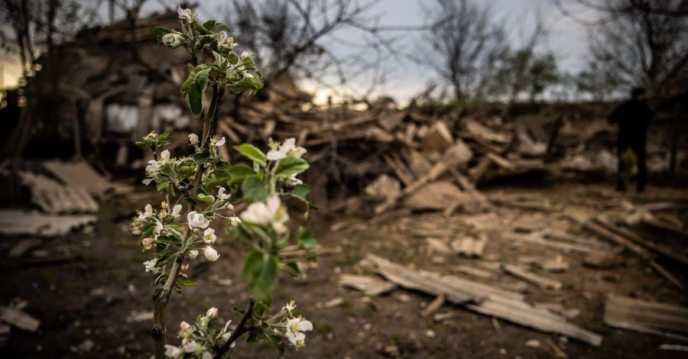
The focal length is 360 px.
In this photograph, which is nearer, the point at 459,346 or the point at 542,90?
the point at 459,346

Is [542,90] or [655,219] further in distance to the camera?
[542,90]

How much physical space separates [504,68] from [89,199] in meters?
26.8

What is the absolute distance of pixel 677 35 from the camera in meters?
17.9

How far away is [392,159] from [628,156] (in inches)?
238

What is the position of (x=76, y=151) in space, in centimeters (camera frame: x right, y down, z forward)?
(-688, -72, 925)

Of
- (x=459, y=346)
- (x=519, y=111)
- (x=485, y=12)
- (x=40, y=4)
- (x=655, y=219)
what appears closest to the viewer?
(x=459, y=346)

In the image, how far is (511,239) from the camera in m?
6.63

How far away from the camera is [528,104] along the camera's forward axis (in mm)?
16500

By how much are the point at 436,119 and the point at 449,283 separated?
7.29 metres

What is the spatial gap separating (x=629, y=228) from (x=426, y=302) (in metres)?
4.70

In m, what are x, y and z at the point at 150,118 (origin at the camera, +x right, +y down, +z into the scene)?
(-5.11, -1.61, 9.54)

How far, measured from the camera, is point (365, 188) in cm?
843

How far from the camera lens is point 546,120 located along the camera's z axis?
14.6 m

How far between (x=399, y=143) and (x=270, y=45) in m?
4.11

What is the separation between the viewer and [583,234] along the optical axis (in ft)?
21.9

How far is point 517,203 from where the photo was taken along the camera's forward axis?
8578 mm

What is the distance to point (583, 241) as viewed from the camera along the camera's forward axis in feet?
20.9

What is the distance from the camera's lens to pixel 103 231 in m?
6.47

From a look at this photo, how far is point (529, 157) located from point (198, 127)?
32.5 ft

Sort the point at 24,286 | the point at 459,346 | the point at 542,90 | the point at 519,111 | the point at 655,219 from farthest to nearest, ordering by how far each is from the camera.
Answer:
the point at 542,90 → the point at 519,111 → the point at 655,219 → the point at 24,286 → the point at 459,346

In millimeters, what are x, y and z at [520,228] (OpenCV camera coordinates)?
(3495, 974, 7113)

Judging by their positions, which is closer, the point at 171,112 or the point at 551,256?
the point at 551,256
